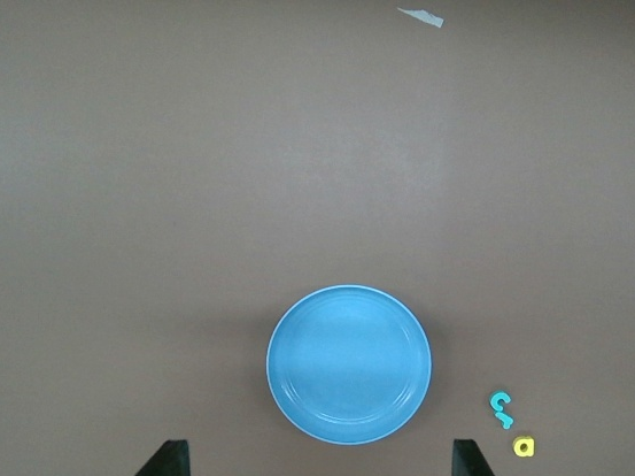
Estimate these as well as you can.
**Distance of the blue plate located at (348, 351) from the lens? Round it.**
Seen from the camera, the blue plate located at (348, 351) lies at a depth of 56 centimeters.

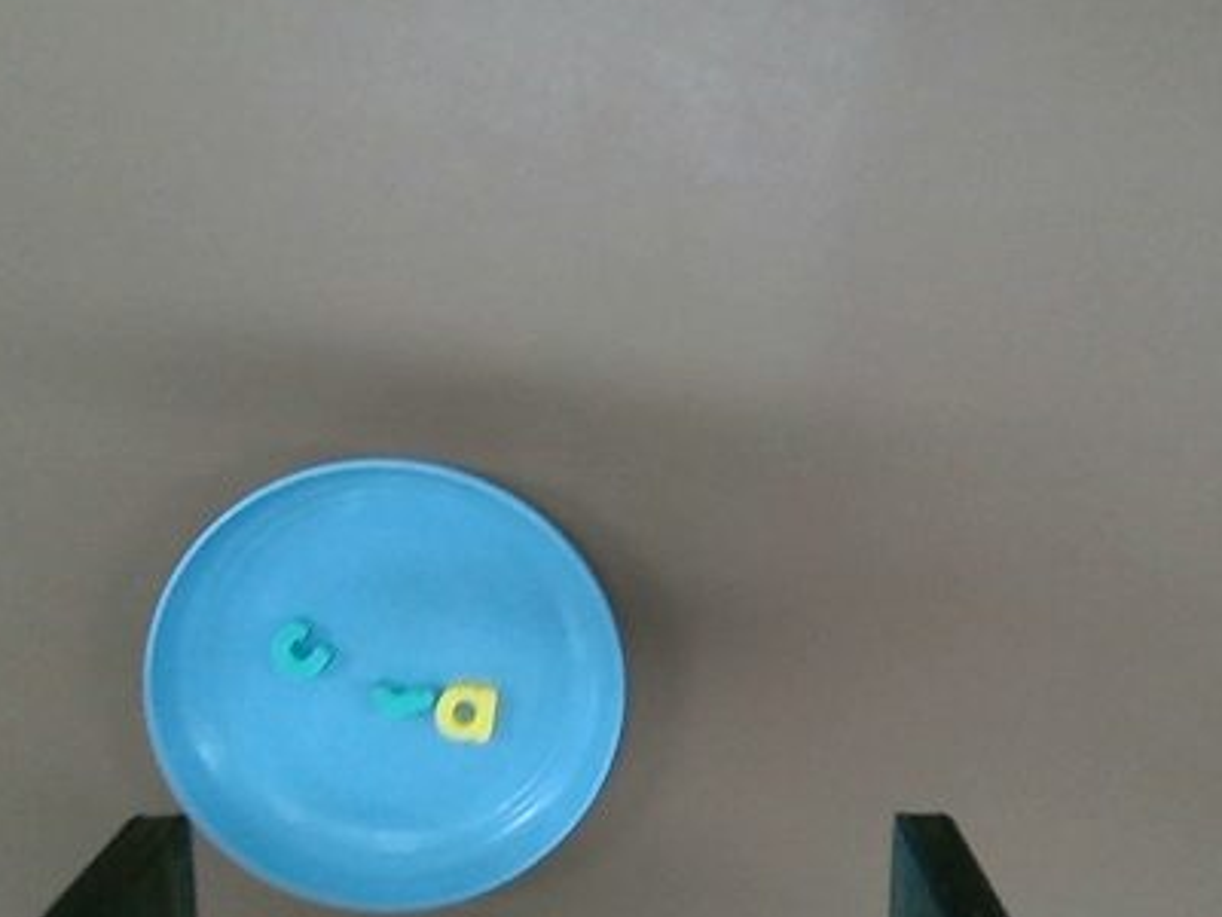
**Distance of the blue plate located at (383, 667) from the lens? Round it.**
Seen from the camera, the blue plate located at (383, 667) lies at a depth of 51 centimeters.

